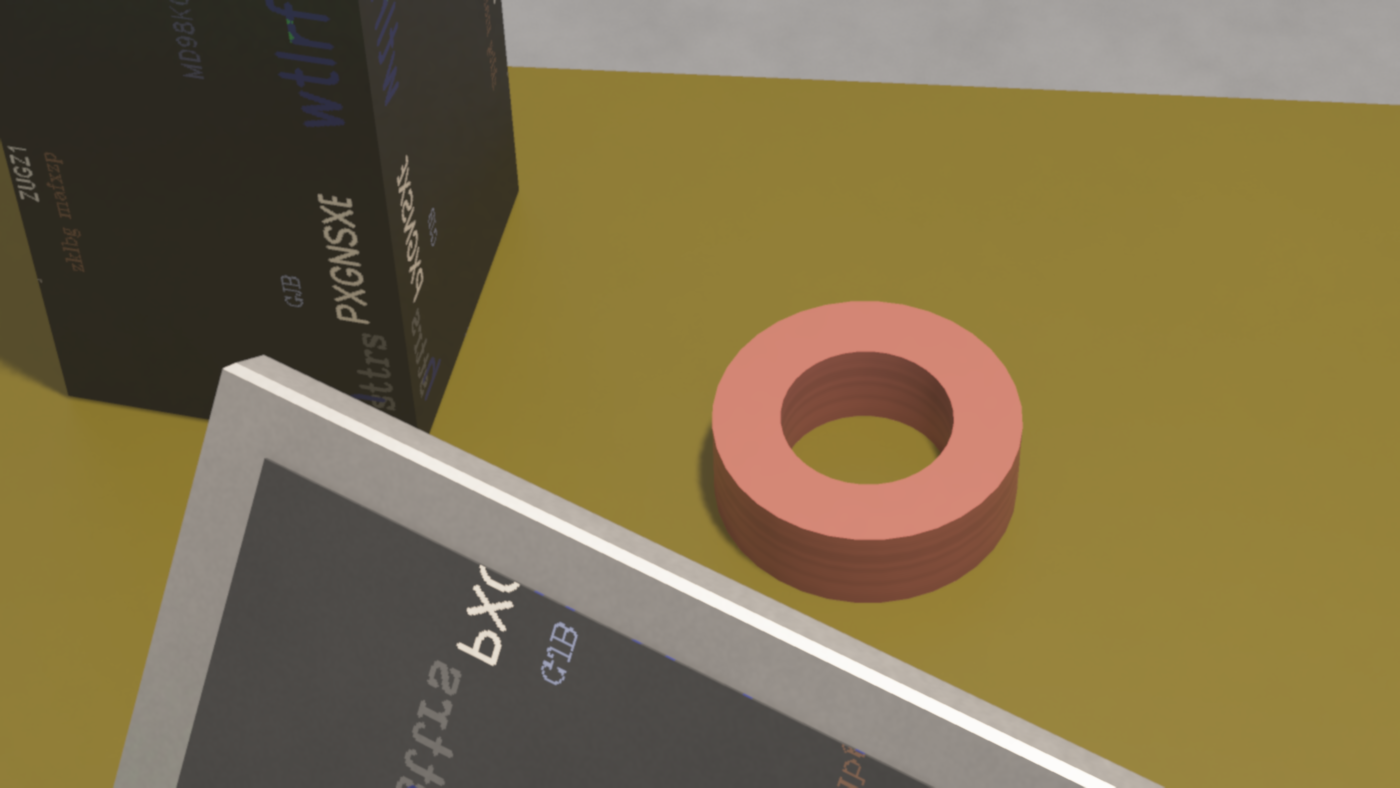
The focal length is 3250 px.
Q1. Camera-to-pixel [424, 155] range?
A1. approx. 58.6 cm

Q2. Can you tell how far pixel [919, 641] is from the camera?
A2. approx. 59.0 cm

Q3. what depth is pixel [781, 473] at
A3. approx. 59.1 cm

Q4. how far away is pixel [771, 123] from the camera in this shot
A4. approx. 67.6 cm

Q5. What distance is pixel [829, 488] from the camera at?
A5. approx. 58.9 cm

